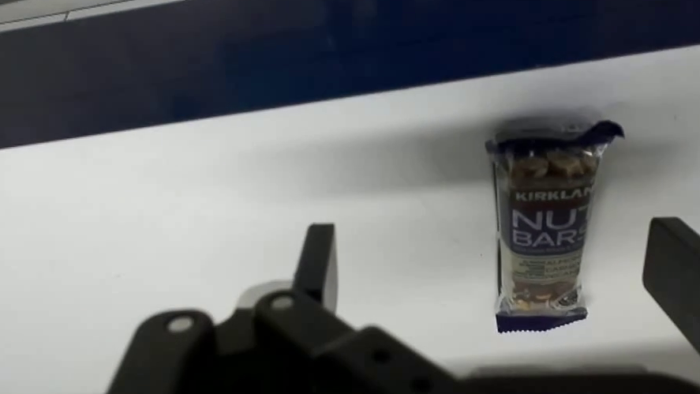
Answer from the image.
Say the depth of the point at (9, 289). Looks like 28.3 cm.
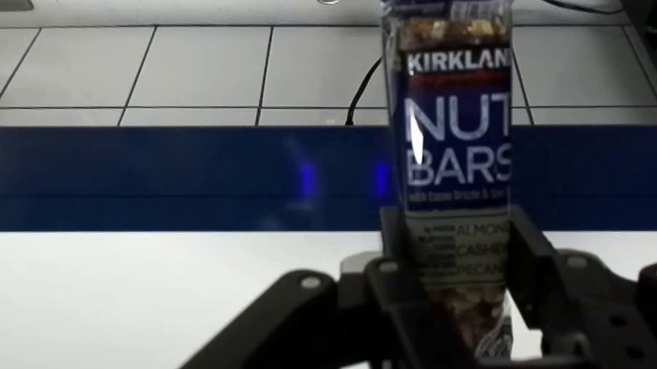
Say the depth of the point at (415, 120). Looks like 13.9 cm.
